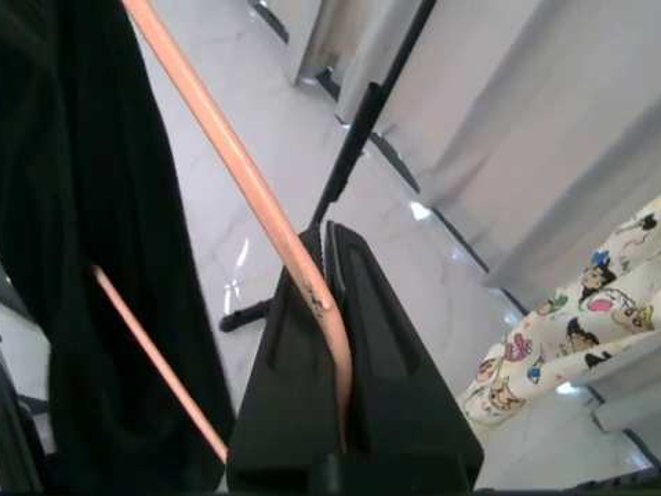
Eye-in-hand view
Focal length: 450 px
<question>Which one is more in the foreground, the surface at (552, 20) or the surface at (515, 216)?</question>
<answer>The surface at (552, 20).</answer>
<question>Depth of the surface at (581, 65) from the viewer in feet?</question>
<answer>About 4.3 ft.</answer>
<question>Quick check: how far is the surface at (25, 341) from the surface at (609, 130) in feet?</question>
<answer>About 5.4 ft.</answer>
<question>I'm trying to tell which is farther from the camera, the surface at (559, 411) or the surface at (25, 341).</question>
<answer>The surface at (559, 411).</answer>
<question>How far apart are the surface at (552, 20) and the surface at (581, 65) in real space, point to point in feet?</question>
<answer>About 0.5 ft.</answer>
